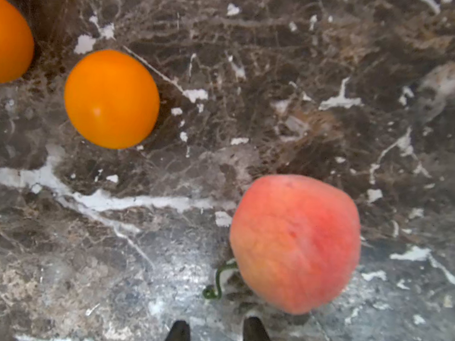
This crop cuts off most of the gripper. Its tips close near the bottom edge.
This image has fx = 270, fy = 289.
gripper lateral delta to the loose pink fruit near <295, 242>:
2.0 centimetres to the right
